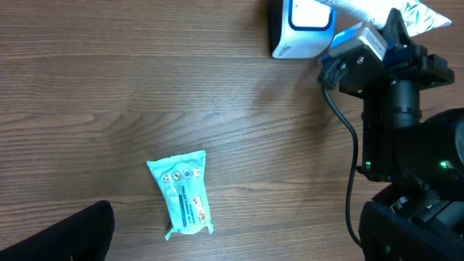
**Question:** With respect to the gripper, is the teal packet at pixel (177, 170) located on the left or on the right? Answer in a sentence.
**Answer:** The side of the gripper that the teal packet at pixel (177, 170) is on is the left.

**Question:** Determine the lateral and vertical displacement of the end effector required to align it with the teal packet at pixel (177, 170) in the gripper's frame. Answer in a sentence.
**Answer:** The alignment correction needed for the teal packet at pixel (177, 170) in the end effector's frame is 0.082 meters to the left and 0.134 meters down.

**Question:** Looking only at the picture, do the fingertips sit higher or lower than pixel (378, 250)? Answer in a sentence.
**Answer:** In the picture, the fingertips appear higher than pixel (378, 250).

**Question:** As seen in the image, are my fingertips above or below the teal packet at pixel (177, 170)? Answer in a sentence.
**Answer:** The fingertips appear below the teal packet at pixel (177, 170) in the image.

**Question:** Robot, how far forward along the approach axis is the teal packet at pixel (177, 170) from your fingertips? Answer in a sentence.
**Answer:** The approach-axis offset between the TCP and the teal packet at pixel (177, 170) is 0.217 meters.

